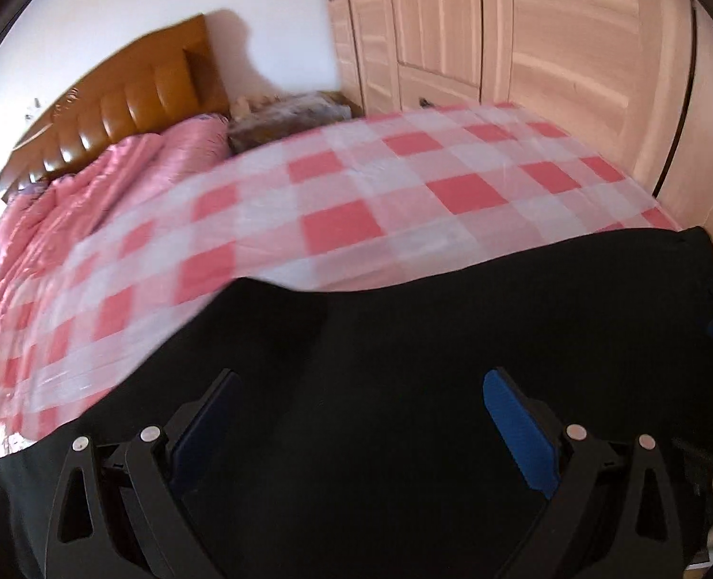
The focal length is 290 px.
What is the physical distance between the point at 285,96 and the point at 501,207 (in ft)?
5.179

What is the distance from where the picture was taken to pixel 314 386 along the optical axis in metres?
0.135

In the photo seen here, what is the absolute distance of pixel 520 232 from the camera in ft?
0.652

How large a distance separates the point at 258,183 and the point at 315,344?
21.3 cm

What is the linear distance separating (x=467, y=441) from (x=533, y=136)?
1.256 ft

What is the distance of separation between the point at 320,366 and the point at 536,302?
117 mm

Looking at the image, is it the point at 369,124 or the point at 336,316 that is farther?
the point at 369,124

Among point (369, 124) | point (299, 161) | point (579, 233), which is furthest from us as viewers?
point (369, 124)

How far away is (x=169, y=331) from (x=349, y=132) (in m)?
0.306

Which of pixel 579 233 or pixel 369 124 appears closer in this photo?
pixel 579 233

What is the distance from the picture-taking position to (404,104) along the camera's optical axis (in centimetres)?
80.8

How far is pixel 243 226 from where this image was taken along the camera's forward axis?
0.244 meters

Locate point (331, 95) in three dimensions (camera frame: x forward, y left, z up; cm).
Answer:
(130.2, 13.7, 101.9)

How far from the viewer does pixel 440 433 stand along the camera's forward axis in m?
0.112

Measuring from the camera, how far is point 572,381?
110 millimetres

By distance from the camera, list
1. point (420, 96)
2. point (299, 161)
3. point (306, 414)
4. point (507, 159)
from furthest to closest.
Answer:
point (420, 96)
point (299, 161)
point (507, 159)
point (306, 414)

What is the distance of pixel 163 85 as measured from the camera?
0.904 meters

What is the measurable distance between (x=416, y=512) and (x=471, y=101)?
27.37 inches

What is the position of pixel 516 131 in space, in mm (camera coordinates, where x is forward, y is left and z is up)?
(312, -214, 215)

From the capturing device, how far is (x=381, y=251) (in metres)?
0.203

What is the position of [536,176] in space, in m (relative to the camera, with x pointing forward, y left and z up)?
(0.244, -0.184, 0.116)

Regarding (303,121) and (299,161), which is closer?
(299,161)

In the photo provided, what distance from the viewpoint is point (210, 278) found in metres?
0.211
